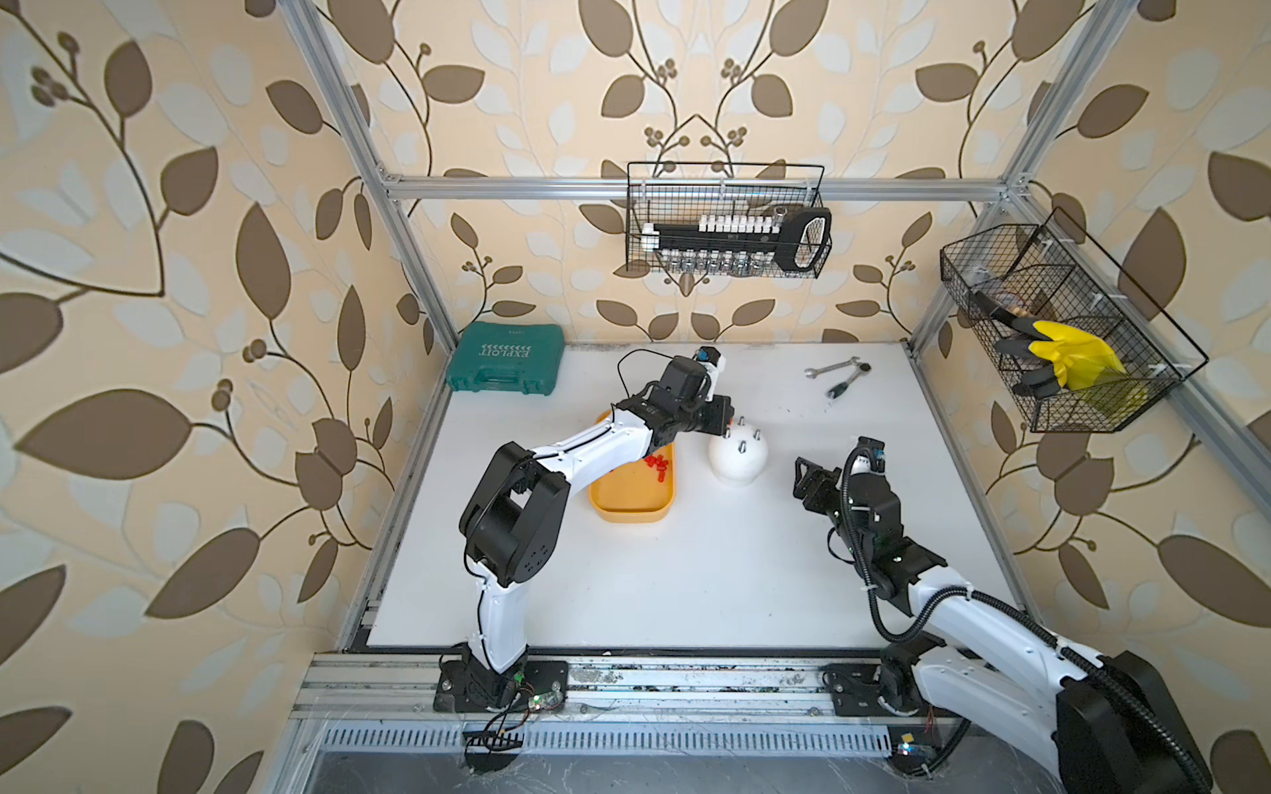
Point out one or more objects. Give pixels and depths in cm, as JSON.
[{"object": "green plastic tool case", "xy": [488, 357], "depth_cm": 113.9}, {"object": "green handled ratchet wrench", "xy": [836, 390], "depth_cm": 111.6}, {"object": "black pliers in basket", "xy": [1040, 380], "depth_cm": 65.0}, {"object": "yellow rubber glove", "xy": [1078, 358], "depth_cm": 69.9}, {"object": "silver combination wrench", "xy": [811, 372], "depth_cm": 116.9}, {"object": "socket set holder rail", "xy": [794, 238], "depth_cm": 84.8}]
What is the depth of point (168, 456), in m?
0.553
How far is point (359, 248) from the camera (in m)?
0.909
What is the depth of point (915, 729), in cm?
71.5
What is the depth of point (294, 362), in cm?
74.0
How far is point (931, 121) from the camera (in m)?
0.855
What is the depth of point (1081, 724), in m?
0.408
